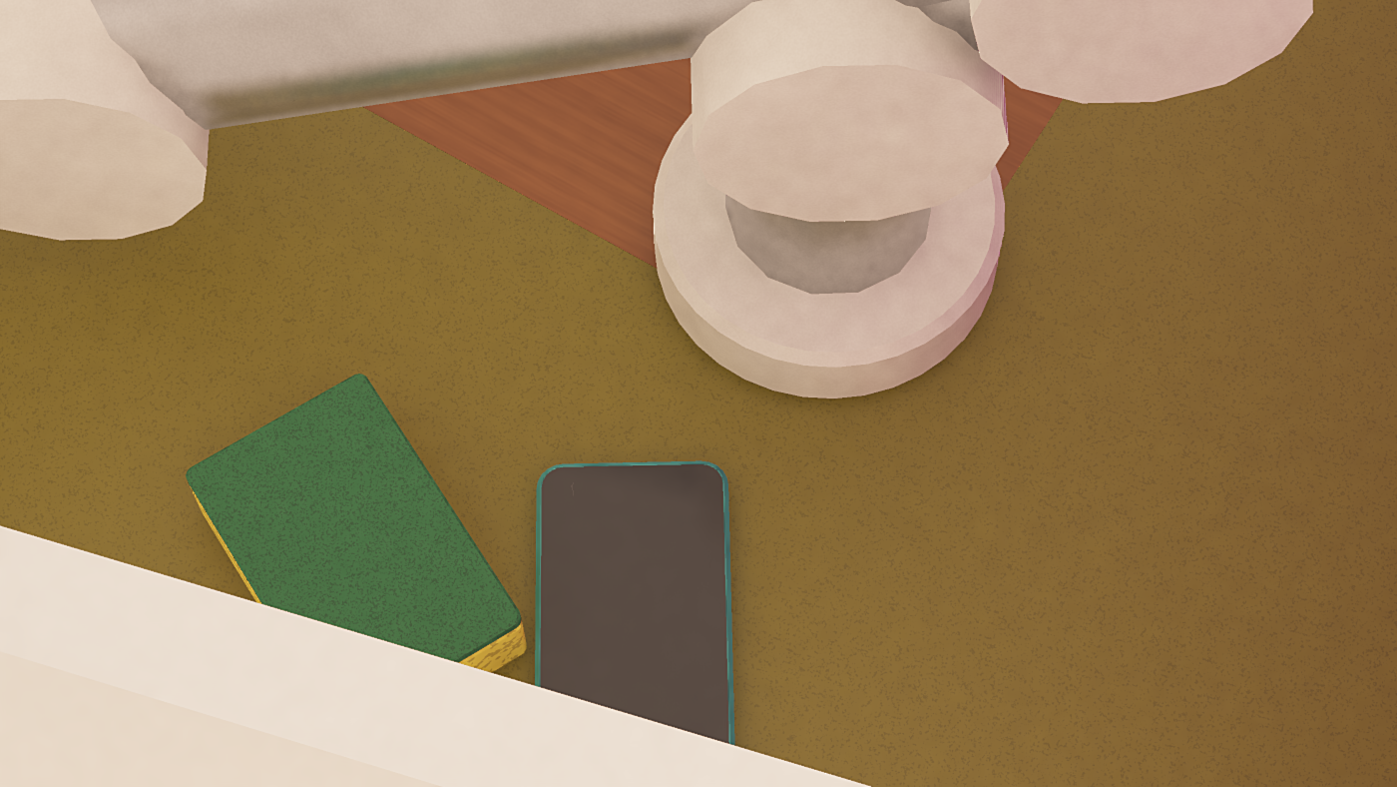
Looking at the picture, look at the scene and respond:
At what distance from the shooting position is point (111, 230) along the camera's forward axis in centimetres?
96.1

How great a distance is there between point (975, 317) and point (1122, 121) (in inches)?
4.34

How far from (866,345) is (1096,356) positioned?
0.312 ft

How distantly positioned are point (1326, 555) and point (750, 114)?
0.292 meters

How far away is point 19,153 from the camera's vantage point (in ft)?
2.987

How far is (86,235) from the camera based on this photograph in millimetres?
964

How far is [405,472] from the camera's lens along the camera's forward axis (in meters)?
0.947

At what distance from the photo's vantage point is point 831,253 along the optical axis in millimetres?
946

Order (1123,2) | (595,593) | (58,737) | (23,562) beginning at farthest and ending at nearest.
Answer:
1. (595,593)
2. (1123,2)
3. (58,737)
4. (23,562)

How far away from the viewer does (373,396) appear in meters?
0.960

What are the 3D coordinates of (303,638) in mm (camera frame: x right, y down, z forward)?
(-64, 39, 432)

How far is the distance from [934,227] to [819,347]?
6.5cm

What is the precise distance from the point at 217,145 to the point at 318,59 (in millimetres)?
179

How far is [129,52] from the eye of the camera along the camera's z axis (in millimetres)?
896

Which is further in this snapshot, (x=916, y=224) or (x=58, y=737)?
(x=916, y=224)

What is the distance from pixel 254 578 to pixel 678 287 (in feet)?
0.609

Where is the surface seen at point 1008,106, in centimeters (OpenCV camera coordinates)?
(12.1, -11.2, 104.7)

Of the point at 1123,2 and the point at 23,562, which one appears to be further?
the point at 1123,2

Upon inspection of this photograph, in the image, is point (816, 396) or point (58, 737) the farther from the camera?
point (816, 396)

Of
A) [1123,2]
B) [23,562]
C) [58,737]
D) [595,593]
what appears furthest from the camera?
[595,593]

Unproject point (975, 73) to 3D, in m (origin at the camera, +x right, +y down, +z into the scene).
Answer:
(0.085, -0.098, 0.820)

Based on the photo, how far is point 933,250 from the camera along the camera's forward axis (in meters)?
0.981

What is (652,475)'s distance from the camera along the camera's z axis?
97.4 centimetres
